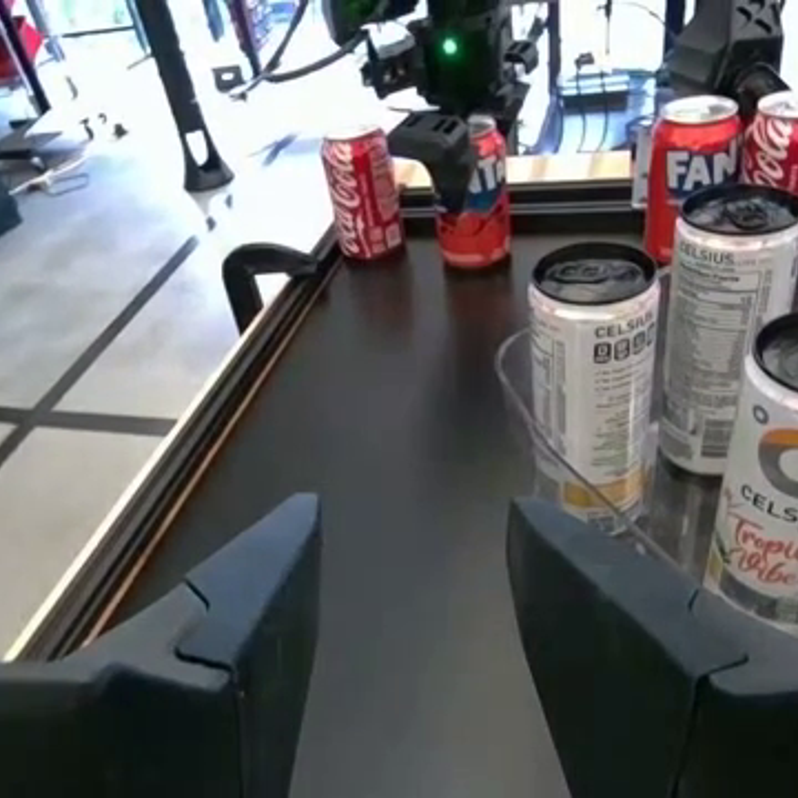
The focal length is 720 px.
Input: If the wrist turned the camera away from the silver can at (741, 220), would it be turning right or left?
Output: left
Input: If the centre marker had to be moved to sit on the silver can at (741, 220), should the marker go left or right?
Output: right
